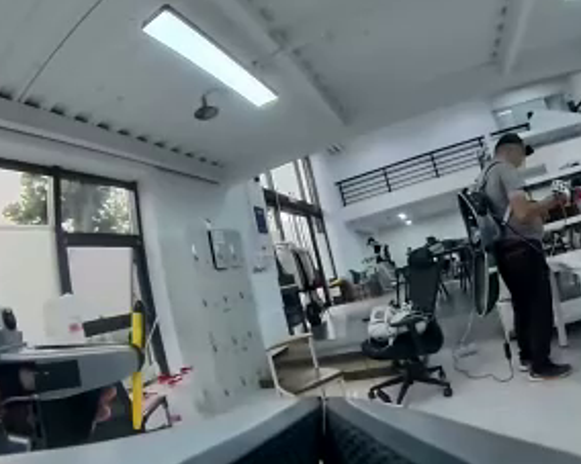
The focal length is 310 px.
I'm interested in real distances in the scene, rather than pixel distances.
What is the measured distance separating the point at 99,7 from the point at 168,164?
214.8 cm

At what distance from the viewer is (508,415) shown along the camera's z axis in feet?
4.674

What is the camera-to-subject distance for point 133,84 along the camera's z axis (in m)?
2.452

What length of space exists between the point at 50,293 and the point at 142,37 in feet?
7.661

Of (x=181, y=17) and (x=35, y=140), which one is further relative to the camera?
(x=35, y=140)

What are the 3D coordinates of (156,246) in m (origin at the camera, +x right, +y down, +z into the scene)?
(-1.495, 0.148, 3.332)

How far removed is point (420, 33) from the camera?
2443 mm

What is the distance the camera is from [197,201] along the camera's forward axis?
4.075 m

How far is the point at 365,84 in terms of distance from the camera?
3187 millimetres

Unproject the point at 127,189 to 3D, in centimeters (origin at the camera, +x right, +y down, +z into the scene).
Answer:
(-195.7, -53.0, 353.3)

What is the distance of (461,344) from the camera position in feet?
9.440

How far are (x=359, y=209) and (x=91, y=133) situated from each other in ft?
13.848

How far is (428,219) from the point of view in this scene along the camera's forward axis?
520.4 cm

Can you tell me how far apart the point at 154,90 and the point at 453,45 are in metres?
2.895

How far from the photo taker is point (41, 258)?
8.258 feet

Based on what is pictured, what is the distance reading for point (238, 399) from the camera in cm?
301.9

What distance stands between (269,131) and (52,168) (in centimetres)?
248.6

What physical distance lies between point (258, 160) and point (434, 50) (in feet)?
8.561

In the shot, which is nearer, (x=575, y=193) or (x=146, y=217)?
(x=575, y=193)

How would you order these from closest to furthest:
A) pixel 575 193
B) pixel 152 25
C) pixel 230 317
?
pixel 152 25, pixel 575 193, pixel 230 317

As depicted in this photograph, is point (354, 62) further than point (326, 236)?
No

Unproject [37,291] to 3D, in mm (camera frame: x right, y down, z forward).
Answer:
(-2328, 506, 2408)

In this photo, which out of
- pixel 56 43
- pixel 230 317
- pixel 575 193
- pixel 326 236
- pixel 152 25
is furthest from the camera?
pixel 326 236
